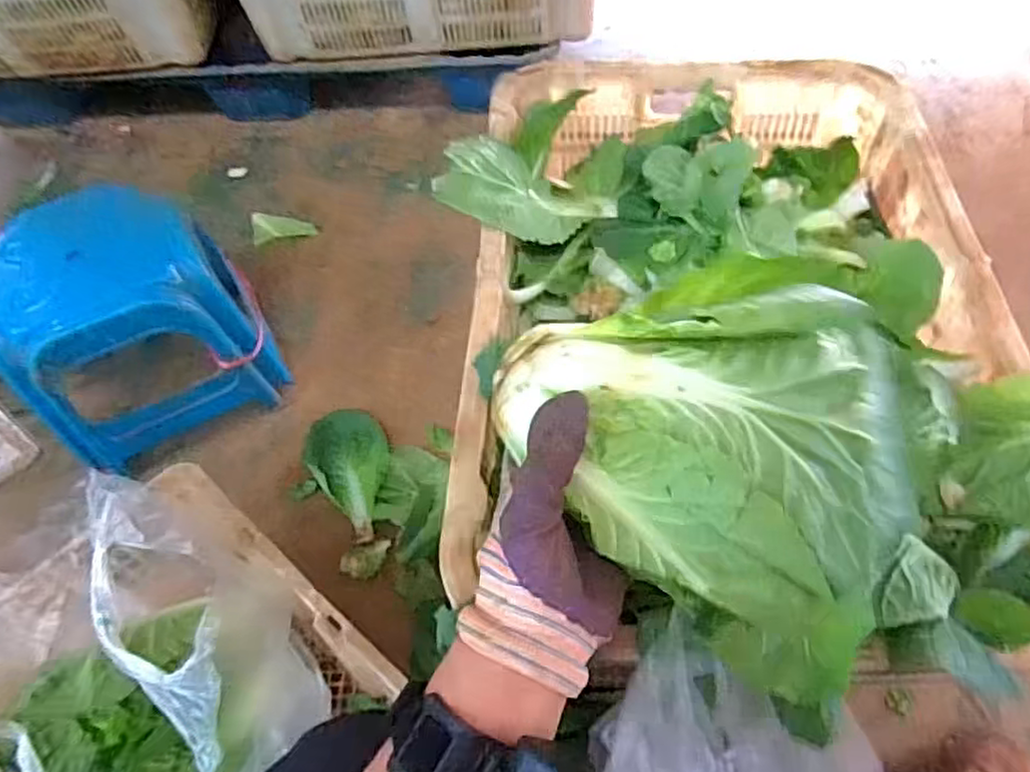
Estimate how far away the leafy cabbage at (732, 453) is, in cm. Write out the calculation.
Edge pixels: (782, 257), (785, 699)
Physical size ≈ 24.5 cm
Size in the image = √((785 - 782)² + (699 - 257)²) = 442 px
Focal length ≈ 670 px
Distance from the camera = focal length · physical size / size in the image = 670 · 24.5 / 442 = 37.1 cm
